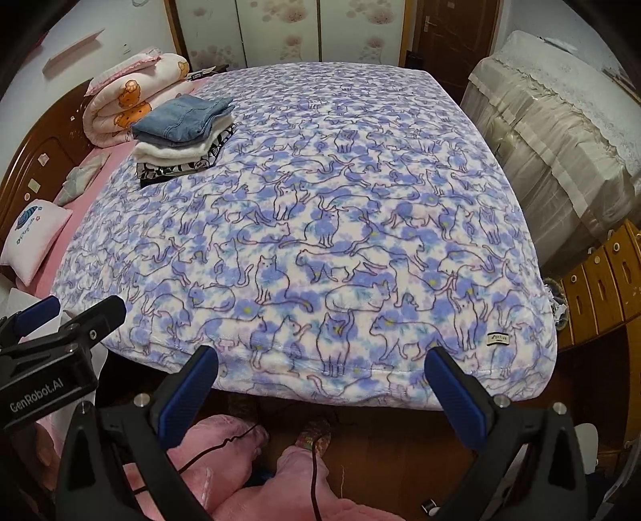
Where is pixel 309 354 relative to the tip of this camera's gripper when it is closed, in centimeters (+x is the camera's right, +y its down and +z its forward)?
(-2.1, 9.2, 25.8)

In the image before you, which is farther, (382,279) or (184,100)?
(184,100)

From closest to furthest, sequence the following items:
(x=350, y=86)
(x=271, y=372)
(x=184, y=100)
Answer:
(x=271, y=372) → (x=184, y=100) → (x=350, y=86)

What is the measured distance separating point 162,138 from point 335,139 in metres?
0.529

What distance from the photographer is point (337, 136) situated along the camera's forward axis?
647mm

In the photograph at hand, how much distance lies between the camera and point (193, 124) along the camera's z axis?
21.50 inches

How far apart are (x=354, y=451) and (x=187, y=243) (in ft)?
2.881

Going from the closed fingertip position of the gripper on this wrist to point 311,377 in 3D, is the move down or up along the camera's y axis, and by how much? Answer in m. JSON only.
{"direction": "down", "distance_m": 0.131}

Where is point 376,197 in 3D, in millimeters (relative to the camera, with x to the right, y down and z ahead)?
(126, -180, 536)

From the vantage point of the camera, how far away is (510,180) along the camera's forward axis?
3.081 ft

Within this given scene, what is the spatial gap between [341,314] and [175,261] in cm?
38.1

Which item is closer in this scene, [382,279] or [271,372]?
[271,372]

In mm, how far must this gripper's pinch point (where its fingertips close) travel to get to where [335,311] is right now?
290

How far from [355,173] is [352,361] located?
1.462 ft

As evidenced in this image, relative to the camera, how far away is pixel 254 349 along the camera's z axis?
0.393m

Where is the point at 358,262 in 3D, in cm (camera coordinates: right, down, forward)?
(7.0, -2.4, 46.1)

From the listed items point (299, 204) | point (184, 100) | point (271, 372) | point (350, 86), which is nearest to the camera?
point (271, 372)

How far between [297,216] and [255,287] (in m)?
0.181

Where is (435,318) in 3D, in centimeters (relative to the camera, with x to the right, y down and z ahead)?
(20.6, 7.8, 40.5)

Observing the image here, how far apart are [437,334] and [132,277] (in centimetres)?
67.2

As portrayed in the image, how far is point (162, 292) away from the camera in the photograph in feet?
1.461

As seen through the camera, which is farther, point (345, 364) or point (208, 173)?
point (208, 173)

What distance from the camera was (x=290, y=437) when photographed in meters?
0.761

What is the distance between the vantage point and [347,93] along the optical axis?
33.51 inches

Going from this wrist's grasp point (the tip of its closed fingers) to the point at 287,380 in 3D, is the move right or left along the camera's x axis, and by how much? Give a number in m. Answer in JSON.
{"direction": "left", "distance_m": 0.057}

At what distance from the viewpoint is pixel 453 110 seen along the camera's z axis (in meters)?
0.767

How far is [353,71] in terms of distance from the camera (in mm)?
1048
